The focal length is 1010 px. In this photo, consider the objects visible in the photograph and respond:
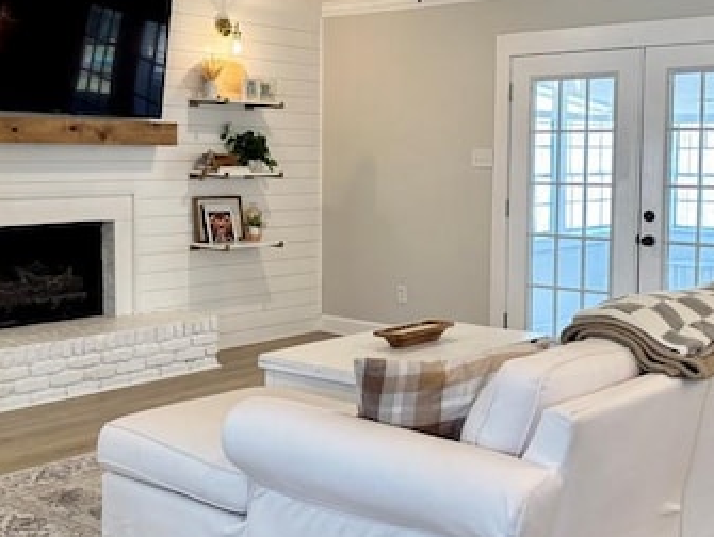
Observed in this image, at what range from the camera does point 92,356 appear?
5.53m

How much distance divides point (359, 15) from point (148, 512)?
4575 millimetres

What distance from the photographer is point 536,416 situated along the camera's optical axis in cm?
236

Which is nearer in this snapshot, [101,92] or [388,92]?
[101,92]

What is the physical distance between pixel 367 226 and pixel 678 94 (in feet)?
7.94

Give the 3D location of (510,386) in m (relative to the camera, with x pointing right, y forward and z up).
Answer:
(0.37, 2.41, -0.28)

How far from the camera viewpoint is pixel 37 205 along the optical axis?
5.64m

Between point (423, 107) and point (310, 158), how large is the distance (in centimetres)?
101

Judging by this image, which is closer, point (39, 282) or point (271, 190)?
point (39, 282)

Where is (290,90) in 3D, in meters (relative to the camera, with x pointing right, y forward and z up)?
(-0.46, 7.05, 1.25)

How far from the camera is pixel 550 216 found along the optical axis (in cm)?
613

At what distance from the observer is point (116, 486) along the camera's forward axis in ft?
10.8

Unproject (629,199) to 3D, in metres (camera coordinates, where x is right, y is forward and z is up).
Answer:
(1.56, 5.72, 0.40)

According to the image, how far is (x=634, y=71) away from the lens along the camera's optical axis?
5654 mm

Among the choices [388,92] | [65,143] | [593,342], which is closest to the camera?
[593,342]

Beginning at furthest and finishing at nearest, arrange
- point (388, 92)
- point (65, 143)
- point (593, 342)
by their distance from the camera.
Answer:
point (388, 92) → point (65, 143) → point (593, 342)

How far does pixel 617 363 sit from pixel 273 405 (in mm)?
907

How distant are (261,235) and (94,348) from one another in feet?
5.39

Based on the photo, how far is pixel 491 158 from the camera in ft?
20.9

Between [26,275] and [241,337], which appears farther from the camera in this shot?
[241,337]

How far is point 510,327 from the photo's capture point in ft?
20.9

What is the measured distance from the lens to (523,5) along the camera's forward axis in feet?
20.1

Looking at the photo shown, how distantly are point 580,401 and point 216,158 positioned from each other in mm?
4423
